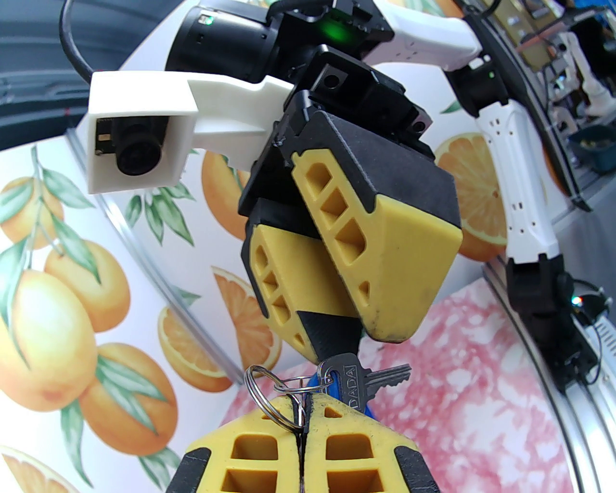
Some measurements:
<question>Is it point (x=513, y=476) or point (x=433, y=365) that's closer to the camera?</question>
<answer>point (x=513, y=476)</answer>
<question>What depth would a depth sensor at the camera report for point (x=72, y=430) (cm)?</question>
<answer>42.5</answer>
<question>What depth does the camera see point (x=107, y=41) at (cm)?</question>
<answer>231.5</answer>
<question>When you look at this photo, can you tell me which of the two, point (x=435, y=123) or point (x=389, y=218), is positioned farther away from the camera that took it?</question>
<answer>point (x=435, y=123)</answer>
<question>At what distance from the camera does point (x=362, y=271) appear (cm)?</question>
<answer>8.8</answer>
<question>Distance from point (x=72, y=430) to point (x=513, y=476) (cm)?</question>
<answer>72.1</answer>
